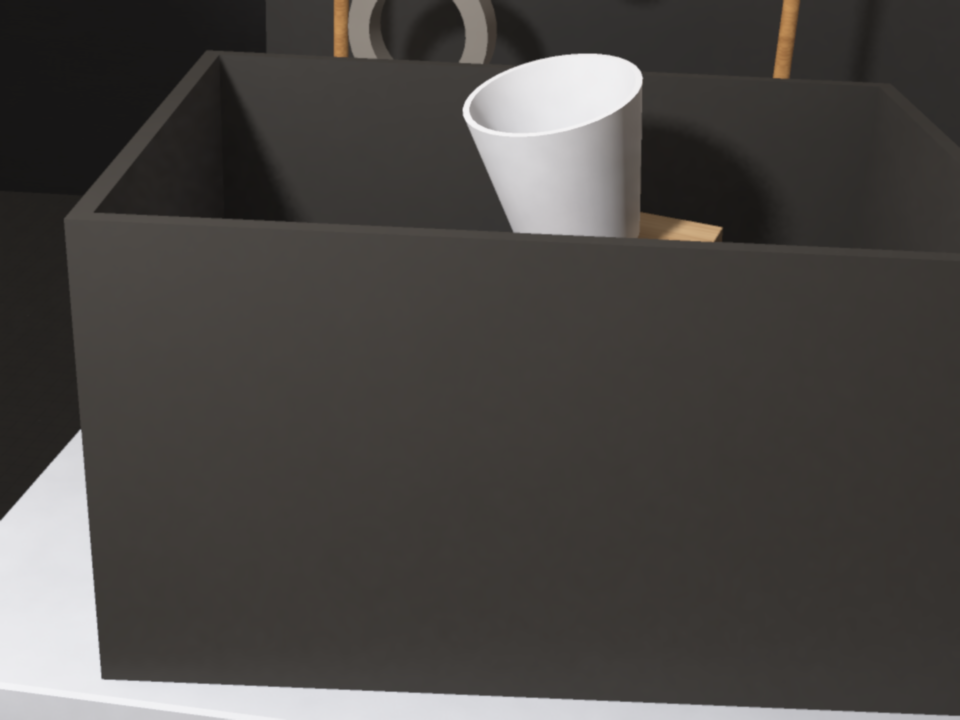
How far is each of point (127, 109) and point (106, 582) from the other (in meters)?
3.60

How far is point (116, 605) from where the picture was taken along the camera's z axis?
619mm

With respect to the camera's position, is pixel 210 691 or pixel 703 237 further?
pixel 703 237

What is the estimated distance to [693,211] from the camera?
2.776 ft

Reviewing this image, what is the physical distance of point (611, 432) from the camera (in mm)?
581

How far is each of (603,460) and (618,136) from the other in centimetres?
17.1

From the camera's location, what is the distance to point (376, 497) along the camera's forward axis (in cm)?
59.5

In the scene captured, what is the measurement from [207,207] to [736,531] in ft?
1.19

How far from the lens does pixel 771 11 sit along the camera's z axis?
113.6 centimetres

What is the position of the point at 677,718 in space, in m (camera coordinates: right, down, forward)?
(0.089, 0.161, 0.630)

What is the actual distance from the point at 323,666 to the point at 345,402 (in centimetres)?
13.4

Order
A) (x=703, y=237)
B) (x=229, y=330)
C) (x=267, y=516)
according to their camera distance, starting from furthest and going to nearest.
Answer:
(x=703, y=237) > (x=267, y=516) > (x=229, y=330)

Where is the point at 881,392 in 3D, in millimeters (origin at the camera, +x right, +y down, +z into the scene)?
(164, 13, 573)

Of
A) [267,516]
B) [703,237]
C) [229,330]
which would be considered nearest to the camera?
[229,330]

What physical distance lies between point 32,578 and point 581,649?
0.28 meters

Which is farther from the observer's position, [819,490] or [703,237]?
[703,237]

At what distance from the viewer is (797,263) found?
54.9 cm

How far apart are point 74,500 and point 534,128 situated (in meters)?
0.32

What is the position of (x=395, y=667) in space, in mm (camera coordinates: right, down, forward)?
(-38, 139, 632)

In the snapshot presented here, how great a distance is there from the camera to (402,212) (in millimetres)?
848

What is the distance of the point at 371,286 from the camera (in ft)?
1.82

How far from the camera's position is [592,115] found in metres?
0.73
